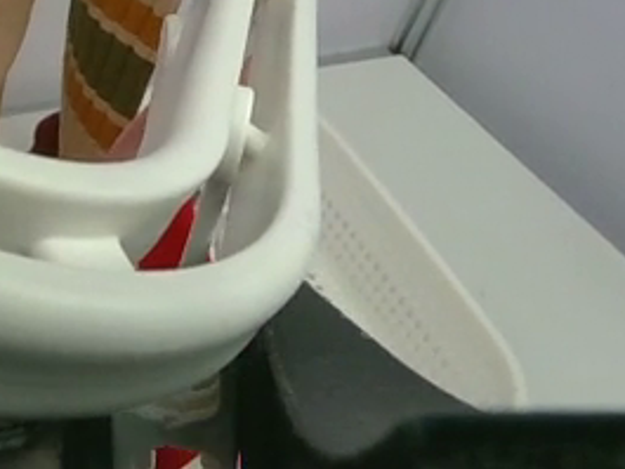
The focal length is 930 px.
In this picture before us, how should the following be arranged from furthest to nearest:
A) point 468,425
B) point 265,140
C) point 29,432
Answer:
point 265,140
point 29,432
point 468,425

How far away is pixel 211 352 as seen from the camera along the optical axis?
0.083 metres

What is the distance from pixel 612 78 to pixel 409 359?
0.419 metres

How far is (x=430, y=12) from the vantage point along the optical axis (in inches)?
42.44

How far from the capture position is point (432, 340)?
2.265ft

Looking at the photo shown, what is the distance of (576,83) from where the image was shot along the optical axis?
0.983m

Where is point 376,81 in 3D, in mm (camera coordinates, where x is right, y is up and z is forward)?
(68, 169, 1015)

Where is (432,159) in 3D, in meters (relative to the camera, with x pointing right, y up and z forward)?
(0.117, 0.077, 0.943)

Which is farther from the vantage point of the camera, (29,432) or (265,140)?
(265,140)

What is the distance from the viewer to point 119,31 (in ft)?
1.177

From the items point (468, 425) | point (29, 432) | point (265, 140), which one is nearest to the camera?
point (468, 425)

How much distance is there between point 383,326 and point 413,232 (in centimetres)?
7.8

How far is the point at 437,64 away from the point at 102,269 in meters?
1.054

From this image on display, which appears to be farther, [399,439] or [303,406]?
[303,406]

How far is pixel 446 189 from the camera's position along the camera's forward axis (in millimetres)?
913

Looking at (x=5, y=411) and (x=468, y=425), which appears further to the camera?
(x=5, y=411)

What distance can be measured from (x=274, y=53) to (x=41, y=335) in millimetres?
95

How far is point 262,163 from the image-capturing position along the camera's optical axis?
12.3 cm

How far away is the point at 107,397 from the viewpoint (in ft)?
0.253

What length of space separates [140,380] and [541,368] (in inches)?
28.86

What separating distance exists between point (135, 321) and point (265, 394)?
0.057 ft

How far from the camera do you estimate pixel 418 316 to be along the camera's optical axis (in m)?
0.700

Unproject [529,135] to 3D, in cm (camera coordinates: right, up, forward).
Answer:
(23.3, 11.0, 103.9)
